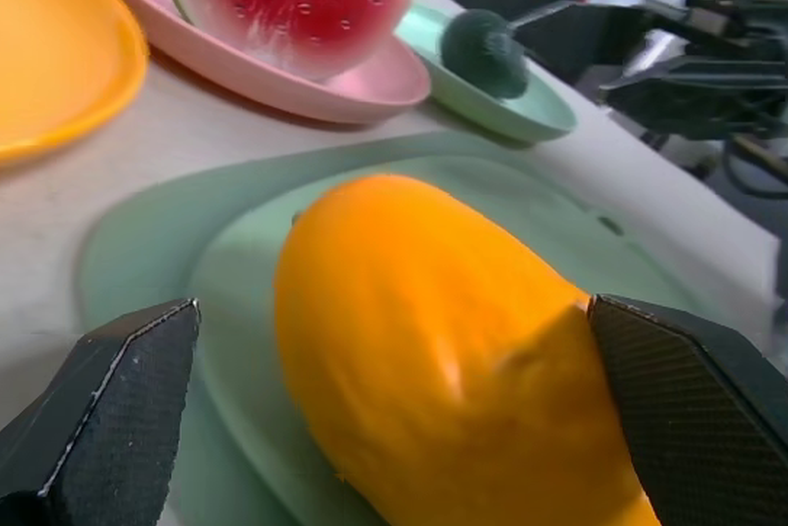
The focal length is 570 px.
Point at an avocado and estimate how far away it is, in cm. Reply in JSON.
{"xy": [481, 53], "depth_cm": 39.0}
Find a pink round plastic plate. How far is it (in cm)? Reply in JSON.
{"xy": [391, 82], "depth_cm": 32.0}
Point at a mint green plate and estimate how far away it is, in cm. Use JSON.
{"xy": [504, 115], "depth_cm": 36.0}
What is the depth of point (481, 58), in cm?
39.2
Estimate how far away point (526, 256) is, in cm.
10.7
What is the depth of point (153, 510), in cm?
7.9
